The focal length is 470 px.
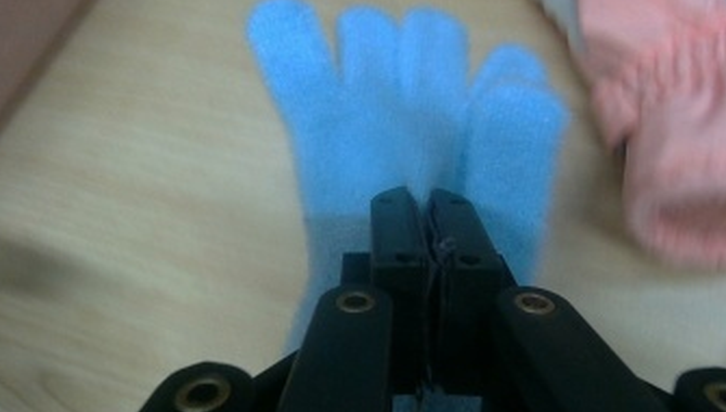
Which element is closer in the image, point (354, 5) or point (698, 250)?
point (698, 250)

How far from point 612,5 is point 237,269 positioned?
0.525 ft

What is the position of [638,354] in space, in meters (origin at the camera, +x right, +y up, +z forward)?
(0.086, -0.046, 0.144)

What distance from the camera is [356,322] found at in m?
0.069

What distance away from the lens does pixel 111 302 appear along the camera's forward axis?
18.3cm

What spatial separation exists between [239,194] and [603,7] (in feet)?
0.487

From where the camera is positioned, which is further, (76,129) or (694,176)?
(76,129)

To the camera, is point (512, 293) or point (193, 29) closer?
point (512, 293)

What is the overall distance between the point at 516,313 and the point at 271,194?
135mm

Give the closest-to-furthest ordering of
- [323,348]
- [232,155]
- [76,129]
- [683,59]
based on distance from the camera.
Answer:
[323,348] → [683,59] → [232,155] → [76,129]

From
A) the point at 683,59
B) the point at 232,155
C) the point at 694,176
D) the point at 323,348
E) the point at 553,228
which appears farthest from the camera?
the point at 232,155

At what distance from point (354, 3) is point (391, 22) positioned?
0.029m

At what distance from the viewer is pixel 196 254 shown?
0.185 metres

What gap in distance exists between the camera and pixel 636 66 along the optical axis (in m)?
0.147

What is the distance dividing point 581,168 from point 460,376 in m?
0.119

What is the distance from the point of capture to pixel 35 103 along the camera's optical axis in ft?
0.773

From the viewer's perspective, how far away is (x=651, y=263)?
0.154 meters

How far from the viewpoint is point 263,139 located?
7.96 inches

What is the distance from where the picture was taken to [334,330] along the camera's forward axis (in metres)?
0.067

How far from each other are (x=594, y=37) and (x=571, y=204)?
57mm

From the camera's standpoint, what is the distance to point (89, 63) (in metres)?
0.241

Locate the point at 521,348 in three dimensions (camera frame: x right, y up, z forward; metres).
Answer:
(0.022, -0.019, 0.064)

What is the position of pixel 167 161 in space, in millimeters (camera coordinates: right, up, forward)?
(-85, 19, 206)
